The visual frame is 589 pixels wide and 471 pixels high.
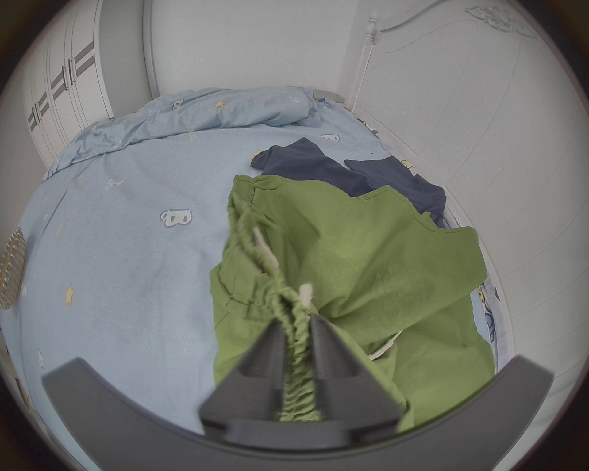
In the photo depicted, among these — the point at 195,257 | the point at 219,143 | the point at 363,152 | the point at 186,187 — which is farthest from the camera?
the point at 363,152

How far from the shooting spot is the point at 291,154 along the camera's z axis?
0.24 meters

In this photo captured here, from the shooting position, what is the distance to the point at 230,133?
13.87 inches

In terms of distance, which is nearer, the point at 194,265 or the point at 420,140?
the point at 194,265

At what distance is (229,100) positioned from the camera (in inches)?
14.24

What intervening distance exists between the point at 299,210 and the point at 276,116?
0.38m

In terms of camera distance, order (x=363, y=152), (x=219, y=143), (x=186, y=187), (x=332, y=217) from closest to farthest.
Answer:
1. (x=332, y=217)
2. (x=186, y=187)
3. (x=219, y=143)
4. (x=363, y=152)

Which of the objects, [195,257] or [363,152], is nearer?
[195,257]

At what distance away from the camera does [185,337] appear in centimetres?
12.3

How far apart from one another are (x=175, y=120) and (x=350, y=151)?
1.663 feet

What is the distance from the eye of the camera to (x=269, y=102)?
0.38 meters

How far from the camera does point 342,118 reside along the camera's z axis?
20.62 inches

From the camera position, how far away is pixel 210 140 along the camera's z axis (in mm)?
325

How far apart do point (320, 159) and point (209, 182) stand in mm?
192

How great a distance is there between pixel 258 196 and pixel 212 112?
1.268 ft

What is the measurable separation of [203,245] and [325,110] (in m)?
0.71

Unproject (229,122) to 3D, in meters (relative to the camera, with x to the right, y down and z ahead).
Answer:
(-0.179, -0.314, 0.367)

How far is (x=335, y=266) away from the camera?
133 millimetres

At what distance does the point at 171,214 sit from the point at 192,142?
9.53 inches

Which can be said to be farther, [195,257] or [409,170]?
[409,170]

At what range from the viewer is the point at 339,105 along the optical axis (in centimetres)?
70.2

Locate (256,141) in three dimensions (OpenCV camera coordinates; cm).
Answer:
(-8.5, -21.8, 33.1)

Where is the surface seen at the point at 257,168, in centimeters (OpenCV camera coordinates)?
(-6.4, -11.9, 26.7)
